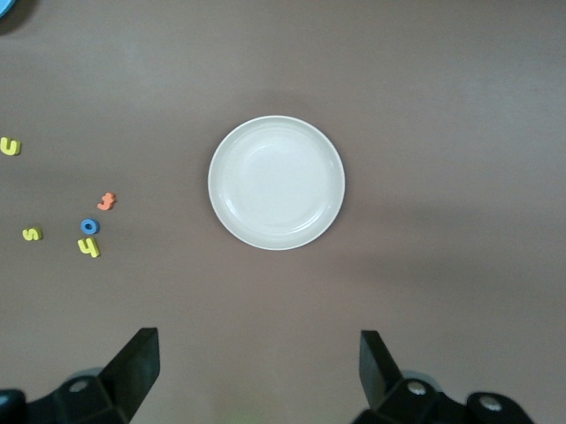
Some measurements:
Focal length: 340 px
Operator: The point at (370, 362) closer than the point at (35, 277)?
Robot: Yes
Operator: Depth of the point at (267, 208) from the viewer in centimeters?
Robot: Approximately 53.1 cm
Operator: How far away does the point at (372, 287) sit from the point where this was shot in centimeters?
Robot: Approximately 56.1 cm
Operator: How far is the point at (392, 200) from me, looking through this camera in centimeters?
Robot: Approximately 52.6 cm
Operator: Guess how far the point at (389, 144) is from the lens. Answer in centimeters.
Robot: Approximately 50.6 cm
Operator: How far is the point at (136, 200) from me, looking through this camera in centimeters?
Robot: Approximately 54.2 cm
